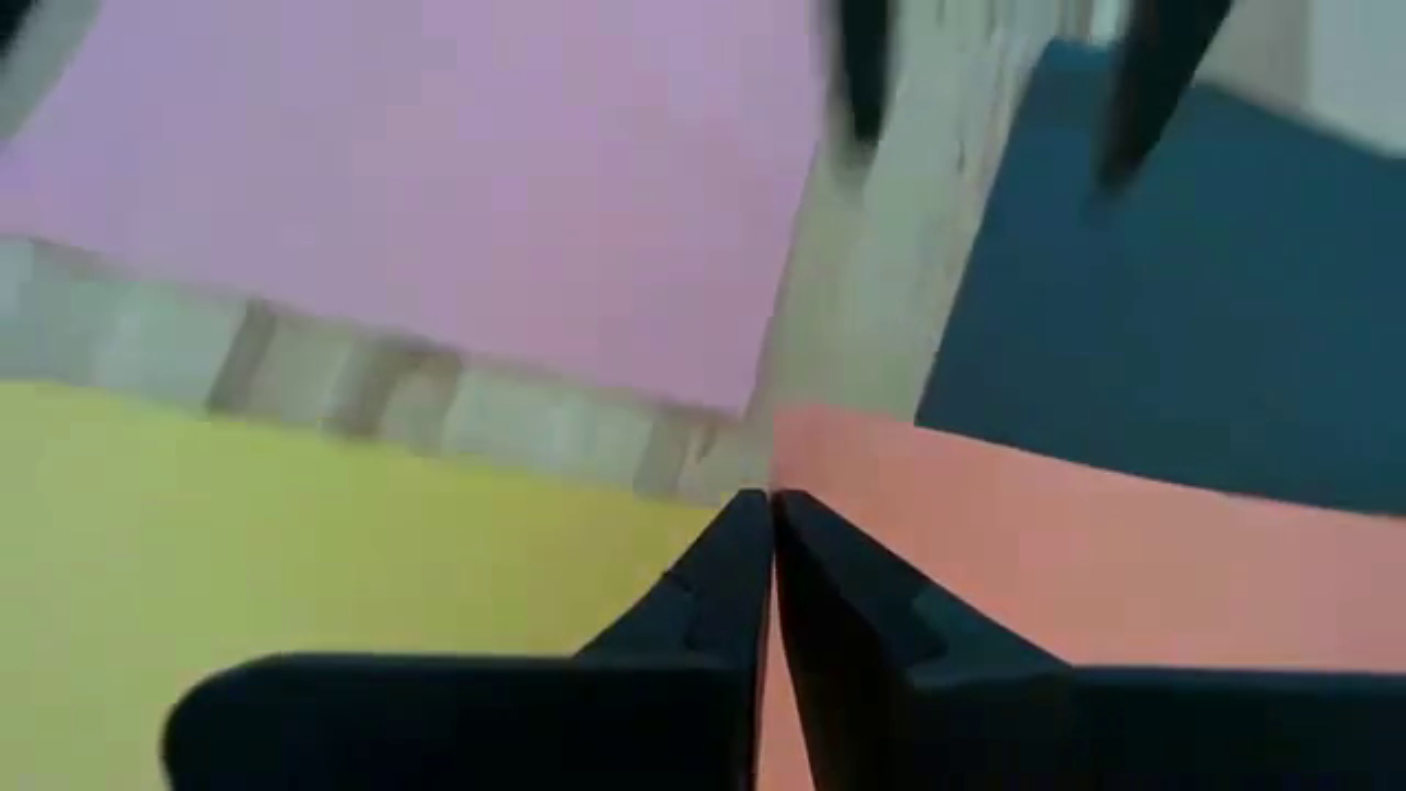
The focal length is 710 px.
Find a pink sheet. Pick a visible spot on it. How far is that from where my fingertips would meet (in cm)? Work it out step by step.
Where the fingertips would meet: pixel (775, 527), depth: about 11.0 cm
Pink sheet: pixel (491, 176), depth: about 28.6 cm
Ahead = object depth - fingertip depth = 28.6 - 11.0 = 17.6 cm
Right of the fingertips: about -9.8 cm
Down from the fingertips: about -11.0 cm
Total distance = sqrt(ahead^2 + right^2 + down^2) = sqrt(17.6^2 + (-9.8)^2 + (-11.0)^2) = 23.0 cm
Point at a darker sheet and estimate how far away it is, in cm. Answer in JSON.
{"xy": [1174, 341], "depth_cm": 27.1}
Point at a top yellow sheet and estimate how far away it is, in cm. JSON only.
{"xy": [216, 541], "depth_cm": 24.8}
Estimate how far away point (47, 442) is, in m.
0.255
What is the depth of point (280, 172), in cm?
28.5
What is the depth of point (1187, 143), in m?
0.293
